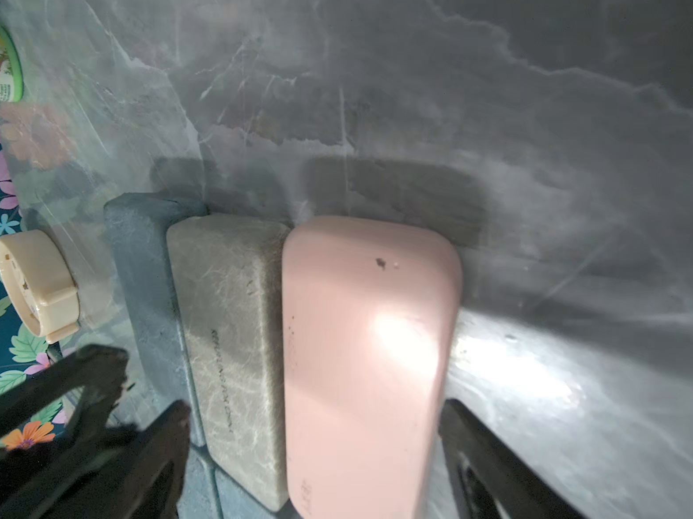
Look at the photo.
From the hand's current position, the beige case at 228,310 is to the left.
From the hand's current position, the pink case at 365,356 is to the right.
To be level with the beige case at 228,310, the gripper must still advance 0.05 m.
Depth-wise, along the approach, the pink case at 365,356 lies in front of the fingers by 0.02 m.
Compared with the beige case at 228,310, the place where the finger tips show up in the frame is lower.
